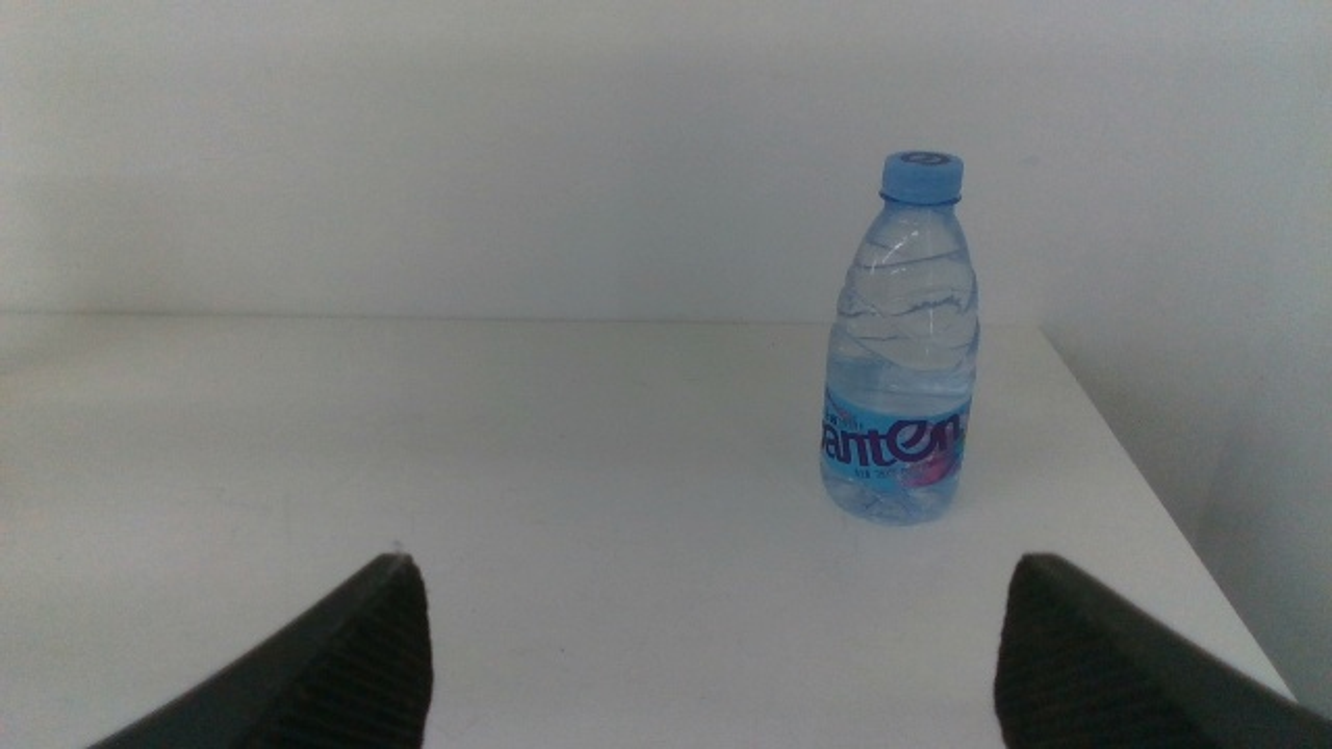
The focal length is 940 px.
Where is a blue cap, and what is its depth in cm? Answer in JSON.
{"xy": [923, 173], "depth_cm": 37.9}
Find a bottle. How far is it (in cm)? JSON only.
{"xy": [904, 336], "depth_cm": 40.4}
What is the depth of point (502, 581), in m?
0.412
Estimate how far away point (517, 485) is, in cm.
47.7
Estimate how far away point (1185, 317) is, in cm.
62.9
